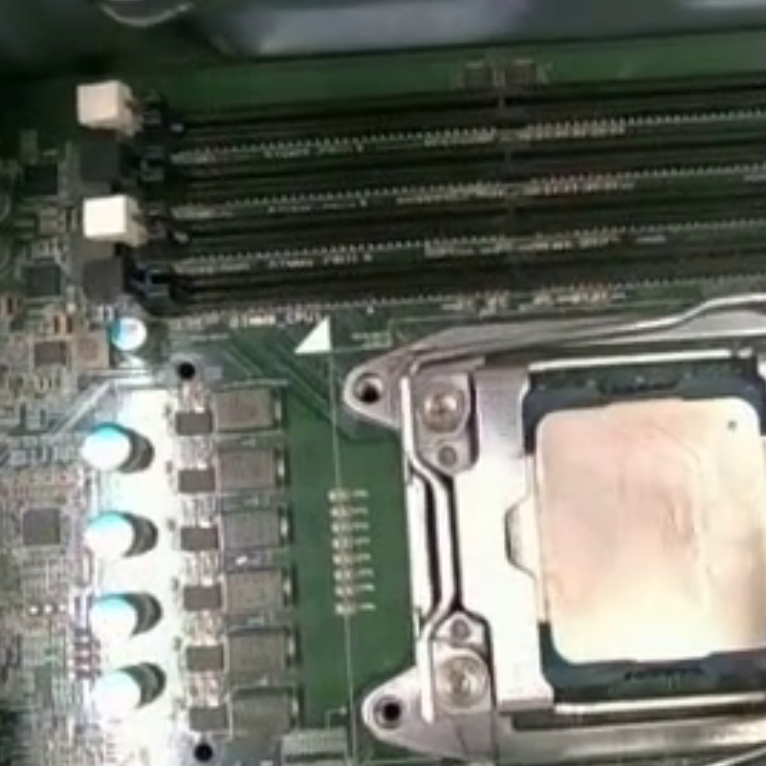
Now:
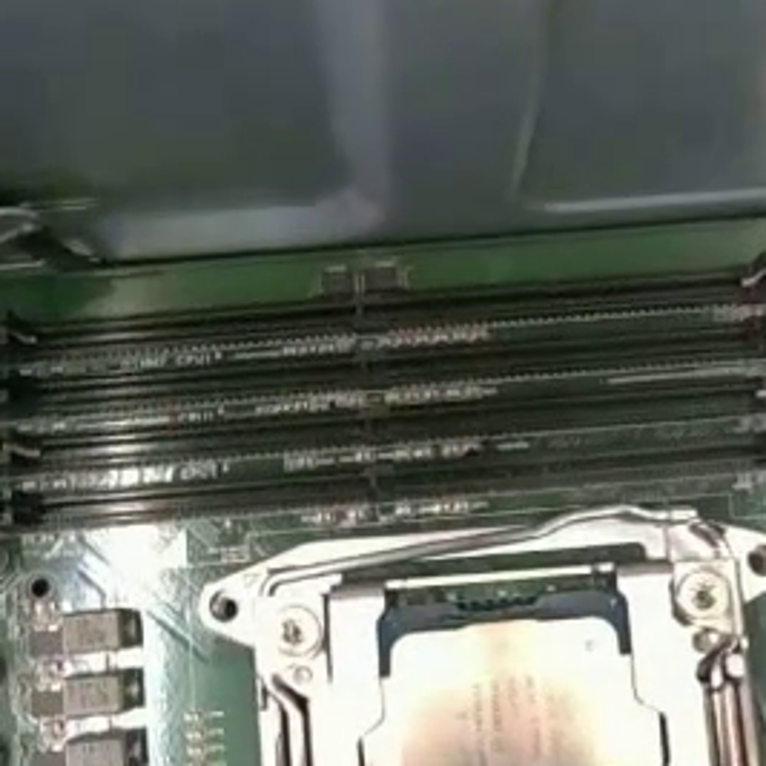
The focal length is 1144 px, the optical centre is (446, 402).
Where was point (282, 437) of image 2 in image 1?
[423, 226]
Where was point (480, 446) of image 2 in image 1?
[618, 238]
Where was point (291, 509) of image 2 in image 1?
[432, 296]
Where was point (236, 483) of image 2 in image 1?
[378, 269]
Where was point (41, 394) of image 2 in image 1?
[189, 181]
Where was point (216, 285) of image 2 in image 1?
[358, 79]
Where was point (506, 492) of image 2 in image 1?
[644, 282]
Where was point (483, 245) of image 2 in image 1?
[621, 43]
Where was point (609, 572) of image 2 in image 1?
[748, 357]
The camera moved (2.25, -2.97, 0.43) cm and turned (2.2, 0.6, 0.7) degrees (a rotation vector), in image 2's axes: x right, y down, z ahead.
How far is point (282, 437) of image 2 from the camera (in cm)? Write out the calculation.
In image 1: (423, 226)
Lens distortion: small
Corrected for the turn = (423, 226) rotated by (-2.2, -0.6, -0.7) degrees = (409, 271)
Disparity in y = 271 - 437 = -166 px
Pixels from centre = 271 - 402 = -131 px
Depth = (focal length * move down - pixels from centre * move ahead) / disparity = (1144 * (-2.97) - (-131) * 0.43) / (-166) = (-3397.68 - (-56.33)) / (-166) = -3341.35 / (-166) = 20.1 cm
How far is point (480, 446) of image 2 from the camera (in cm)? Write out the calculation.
In image 1: (618, 238)
Lens distortion: small
Corrected for the turn = (618, 238) rotated by (-2.2, -0.6, -0.7) degrees = (603, 281)
Disparity in y = 281 - 446 = -165 px
Pixels from centre = 281 - 402 = -121 px
Depth = (focal length * move down - pixels from centre * move ahead) / disparity = (1144 * (-2.97) - (-121) * 0.43) / (-165) = (-3397.68 - (-52.03)) / (-165) = -3345.65 / (-165) = 20.3 cm
